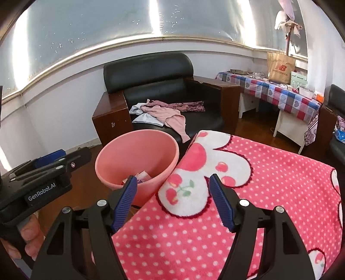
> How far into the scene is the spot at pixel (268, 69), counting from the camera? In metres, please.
1.148
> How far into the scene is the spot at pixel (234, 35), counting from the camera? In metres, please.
1.261
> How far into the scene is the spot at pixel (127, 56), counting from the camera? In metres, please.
0.987
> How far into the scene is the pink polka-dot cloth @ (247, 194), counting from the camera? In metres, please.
0.231
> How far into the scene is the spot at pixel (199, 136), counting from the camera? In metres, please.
0.392
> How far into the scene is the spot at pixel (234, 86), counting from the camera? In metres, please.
0.747
